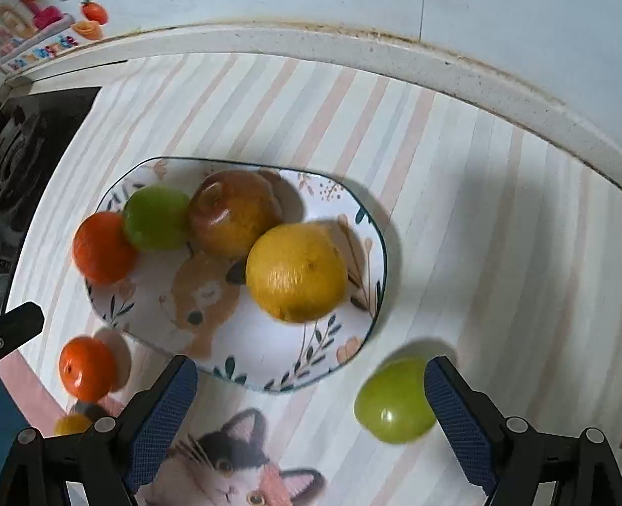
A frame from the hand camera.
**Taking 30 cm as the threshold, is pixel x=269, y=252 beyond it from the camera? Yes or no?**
no

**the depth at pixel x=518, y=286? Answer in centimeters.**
I'd say 20.5 cm.

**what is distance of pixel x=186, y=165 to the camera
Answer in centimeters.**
I'd say 25.2 cm.

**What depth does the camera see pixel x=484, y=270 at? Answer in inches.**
It's about 8.4 in away.

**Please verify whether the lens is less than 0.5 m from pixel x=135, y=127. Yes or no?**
yes

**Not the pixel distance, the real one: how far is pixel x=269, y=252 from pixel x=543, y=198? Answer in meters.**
My estimate is 0.238 m.

